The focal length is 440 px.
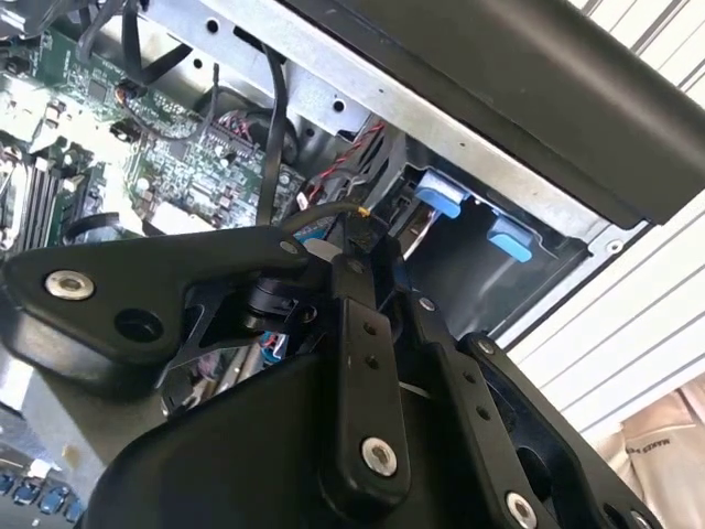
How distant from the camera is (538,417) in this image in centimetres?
9.7

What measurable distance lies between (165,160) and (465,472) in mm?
291

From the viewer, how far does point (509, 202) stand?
142mm

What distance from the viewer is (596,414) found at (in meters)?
0.430

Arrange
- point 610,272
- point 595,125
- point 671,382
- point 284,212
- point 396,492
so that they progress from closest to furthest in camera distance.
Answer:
point 396,492 → point 595,125 → point 284,212 → point 610,272 → point 671,382

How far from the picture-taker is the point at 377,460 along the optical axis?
64 millimetres

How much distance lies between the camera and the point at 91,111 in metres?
0.285

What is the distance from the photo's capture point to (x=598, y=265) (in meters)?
0.143

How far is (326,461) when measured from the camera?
64mm

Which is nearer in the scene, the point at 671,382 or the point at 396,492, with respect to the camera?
the point at 396,492

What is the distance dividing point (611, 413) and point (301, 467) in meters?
0.465

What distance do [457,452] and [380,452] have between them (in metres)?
0.018

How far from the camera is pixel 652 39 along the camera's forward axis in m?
0.256

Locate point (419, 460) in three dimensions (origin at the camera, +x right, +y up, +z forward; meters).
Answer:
(0.012, -0.034, 0.076)

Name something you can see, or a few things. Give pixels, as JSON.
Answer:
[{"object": "thin black wire", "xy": [314, 212]}]

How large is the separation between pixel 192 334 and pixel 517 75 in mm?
104

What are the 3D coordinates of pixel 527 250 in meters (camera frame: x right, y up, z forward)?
(0.061, 0.005, 0.150)

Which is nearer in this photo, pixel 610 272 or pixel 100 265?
pixel 100 265
